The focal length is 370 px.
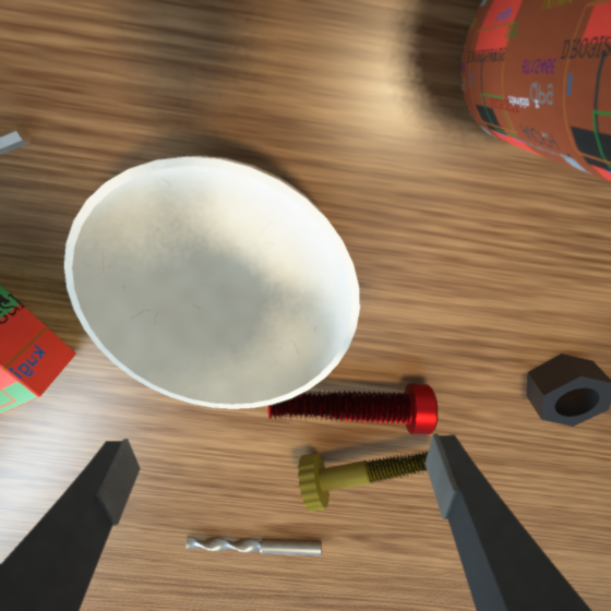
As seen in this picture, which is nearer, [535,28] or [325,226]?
[535,28]

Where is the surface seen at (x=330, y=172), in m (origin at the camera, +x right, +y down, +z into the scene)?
(0.012, -0.062, 0.173)

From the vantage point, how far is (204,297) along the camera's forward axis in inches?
8.14

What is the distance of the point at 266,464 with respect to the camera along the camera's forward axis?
296mm

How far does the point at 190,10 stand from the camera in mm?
142

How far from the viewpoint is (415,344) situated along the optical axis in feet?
0.74

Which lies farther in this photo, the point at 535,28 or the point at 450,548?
the point at 450,548

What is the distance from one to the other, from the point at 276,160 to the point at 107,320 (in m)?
0.11

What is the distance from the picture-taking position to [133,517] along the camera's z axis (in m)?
0.35

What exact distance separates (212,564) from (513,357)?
374mm

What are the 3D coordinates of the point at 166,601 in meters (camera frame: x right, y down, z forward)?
(-0.170, 0.363, 0.452)

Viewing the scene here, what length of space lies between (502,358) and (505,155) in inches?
4.88

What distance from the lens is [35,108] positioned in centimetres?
16.2

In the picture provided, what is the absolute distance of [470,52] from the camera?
13.5 centimetres

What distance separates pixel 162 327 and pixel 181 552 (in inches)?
12.23

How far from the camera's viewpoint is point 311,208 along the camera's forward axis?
0.13m

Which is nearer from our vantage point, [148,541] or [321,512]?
[321,512]

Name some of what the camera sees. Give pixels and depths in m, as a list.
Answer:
- bolt (367, 407): 0.227 m
- nut (564, 380): 0.216 m
- bowl (212, 282): 0.202 m
